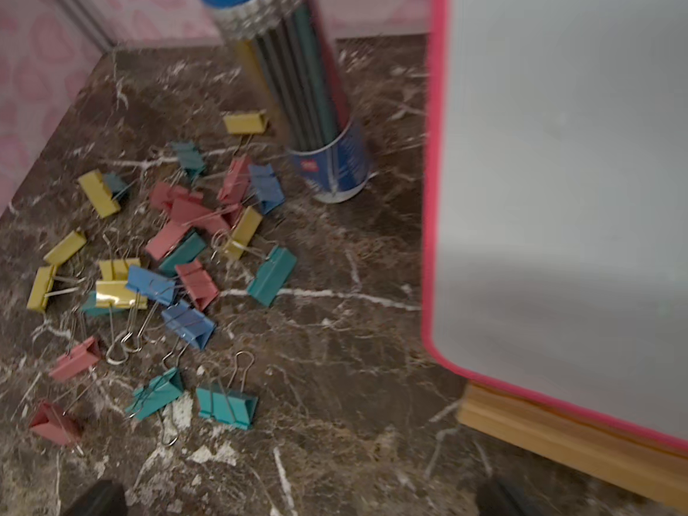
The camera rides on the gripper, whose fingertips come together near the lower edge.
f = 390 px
In which direction and by how much should the end effector translate sideways to align with the blue clip at pixel (191, 326) (cm)? Count right as positive.
-9.9
Along the gripper's pointing direction, would the blue clip at pixel (191, 326) lie beyond a 19 centimeters advance?
Yes
What left-right shift would put the TCP in line with the teal clip at pixel (191, 248) (cm)? Positive means right.
-11.2
How far should I advance the hand so its fingertips are level with the teal clip at pixel (191, 248) (cm)?
32.1
